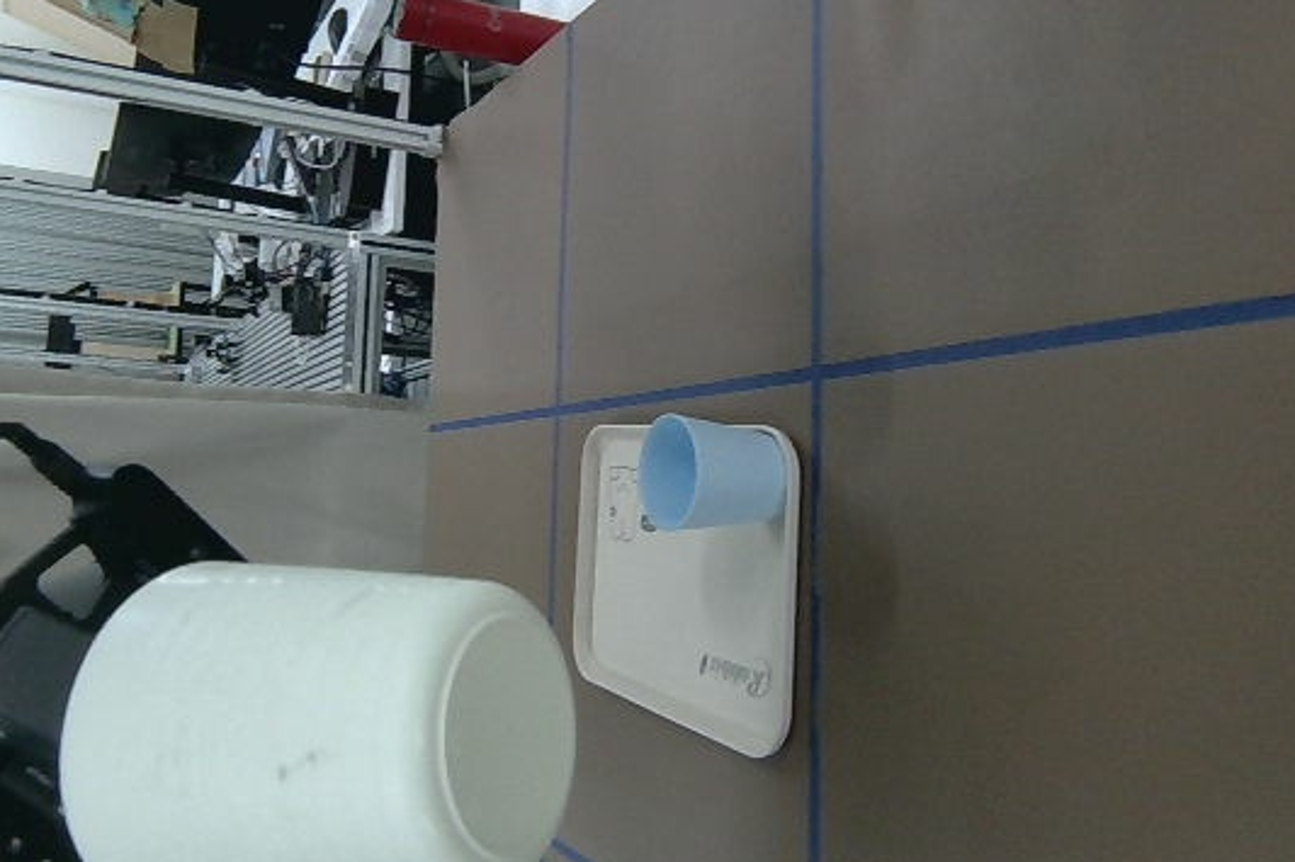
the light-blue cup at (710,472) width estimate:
0.065m
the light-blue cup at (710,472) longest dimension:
0.097m
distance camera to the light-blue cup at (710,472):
0.704m
